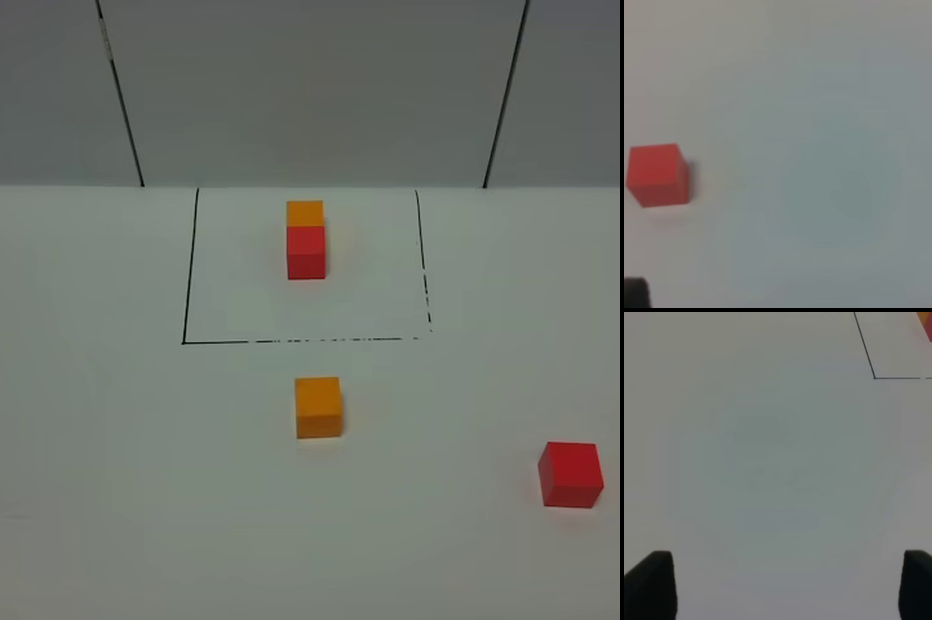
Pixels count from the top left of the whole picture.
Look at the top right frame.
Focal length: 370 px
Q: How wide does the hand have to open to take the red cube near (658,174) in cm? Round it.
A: 6 cm.
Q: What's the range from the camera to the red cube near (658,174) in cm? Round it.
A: 34 cm.
